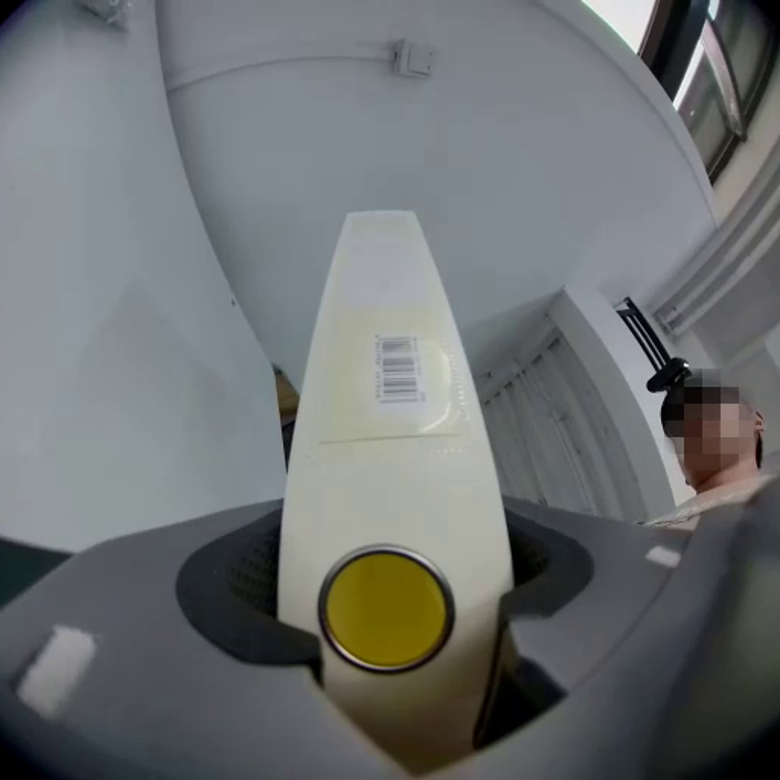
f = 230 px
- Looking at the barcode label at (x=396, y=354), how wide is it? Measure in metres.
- 0.020 m
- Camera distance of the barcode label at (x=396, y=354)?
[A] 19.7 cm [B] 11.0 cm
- [B]
